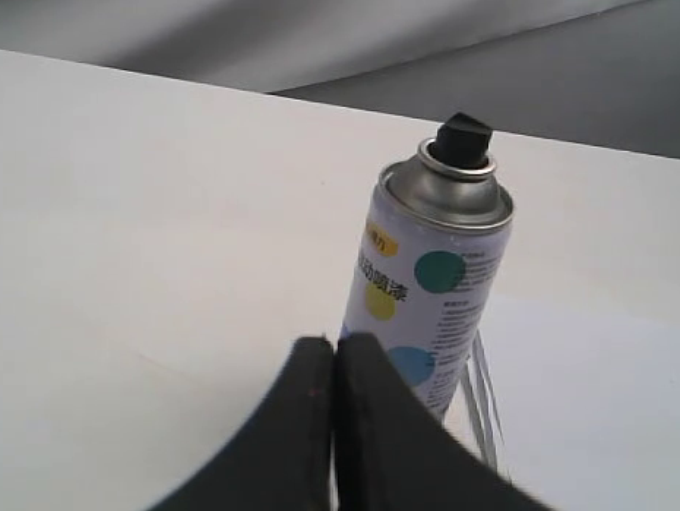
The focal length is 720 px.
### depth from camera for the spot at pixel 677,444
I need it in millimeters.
380

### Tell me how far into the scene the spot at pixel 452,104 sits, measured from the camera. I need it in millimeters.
902

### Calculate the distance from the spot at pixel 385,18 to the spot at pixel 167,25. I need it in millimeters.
249

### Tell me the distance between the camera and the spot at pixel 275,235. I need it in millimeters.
478

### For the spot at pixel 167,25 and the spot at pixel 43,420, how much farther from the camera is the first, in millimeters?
470

